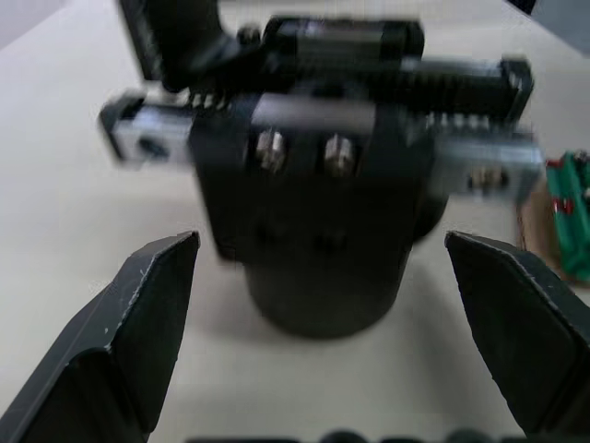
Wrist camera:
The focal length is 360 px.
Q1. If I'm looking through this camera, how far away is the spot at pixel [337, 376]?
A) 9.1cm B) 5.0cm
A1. A

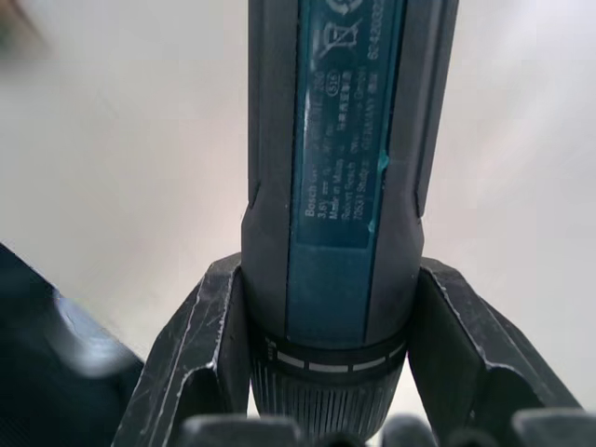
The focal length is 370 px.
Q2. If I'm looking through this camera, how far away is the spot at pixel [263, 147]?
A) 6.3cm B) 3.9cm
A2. A

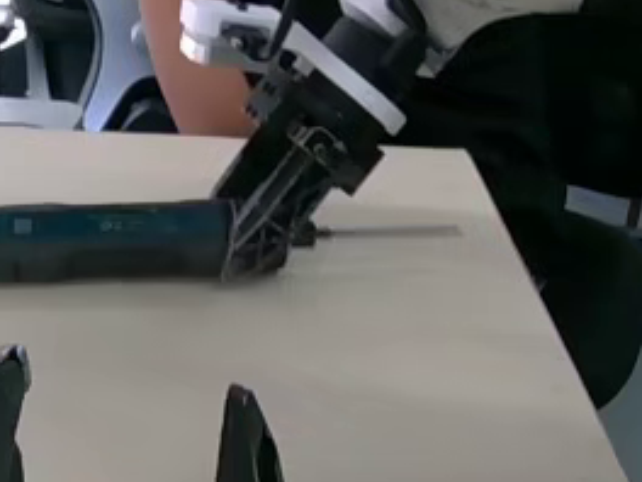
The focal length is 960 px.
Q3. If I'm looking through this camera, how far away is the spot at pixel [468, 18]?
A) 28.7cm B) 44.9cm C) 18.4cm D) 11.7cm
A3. B

